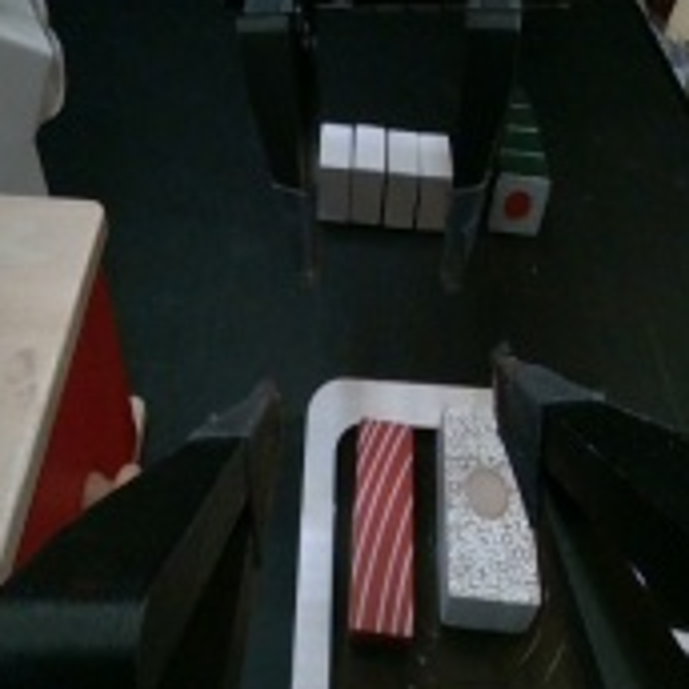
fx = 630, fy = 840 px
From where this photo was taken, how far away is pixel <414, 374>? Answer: 0.325 metres
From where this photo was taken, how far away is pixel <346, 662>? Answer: 0.235 metres
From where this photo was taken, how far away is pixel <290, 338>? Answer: 0.334 metres
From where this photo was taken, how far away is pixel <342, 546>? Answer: 0.255 metres
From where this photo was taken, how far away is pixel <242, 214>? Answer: 0.382 metres
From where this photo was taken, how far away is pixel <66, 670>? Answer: 0.071 metres
